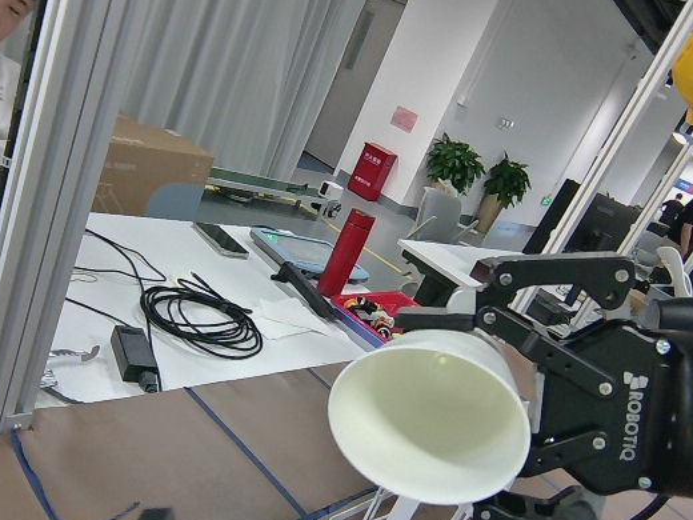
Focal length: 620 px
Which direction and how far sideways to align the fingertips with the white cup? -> My estimate is 0.042 m to the right.
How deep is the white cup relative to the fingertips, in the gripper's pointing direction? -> I'd say 0.166 m.
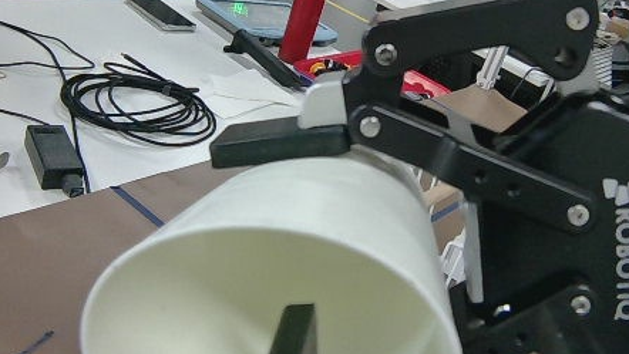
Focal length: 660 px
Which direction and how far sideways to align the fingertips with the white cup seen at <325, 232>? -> My estimate is 0.024 m to the left.
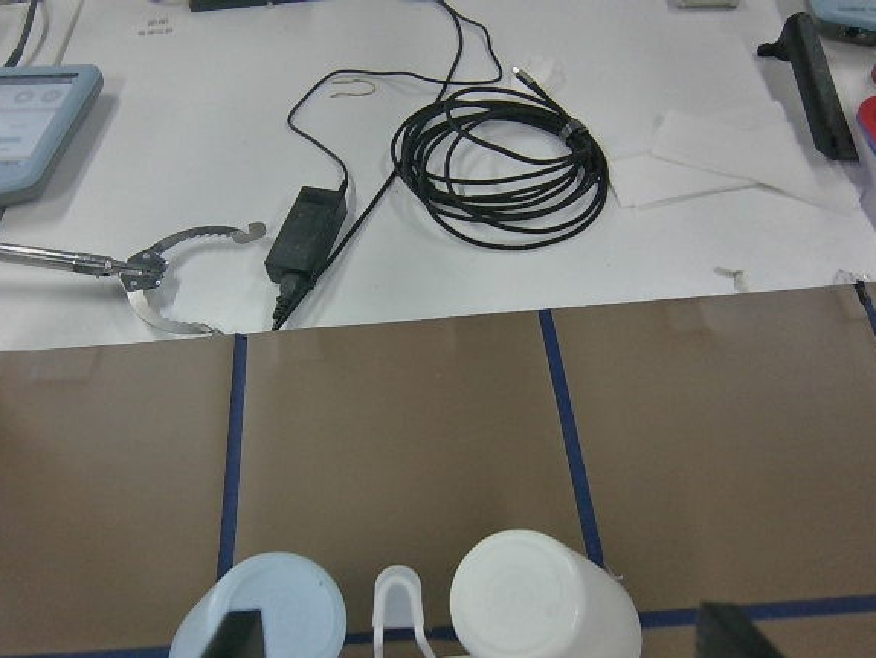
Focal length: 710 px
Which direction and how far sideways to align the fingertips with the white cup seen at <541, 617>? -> My estimate is 0.034 m to the right.
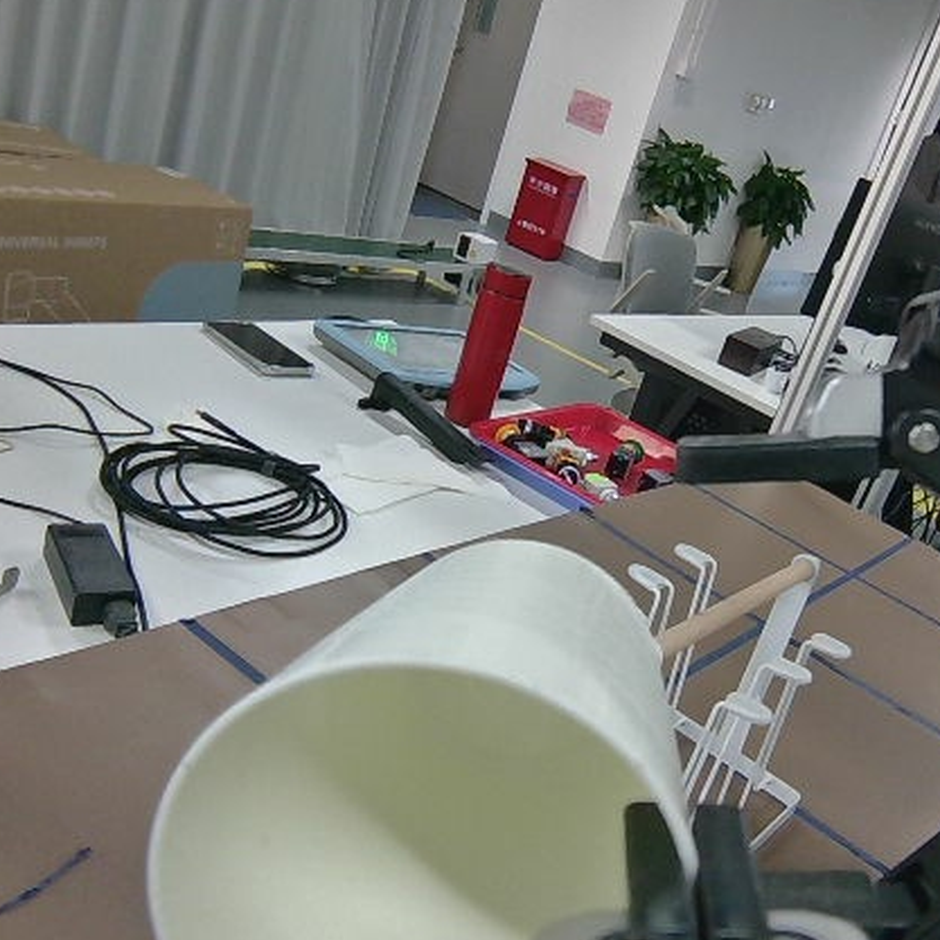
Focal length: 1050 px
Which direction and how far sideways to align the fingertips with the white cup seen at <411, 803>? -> My estimate is 0.052 m to the left.
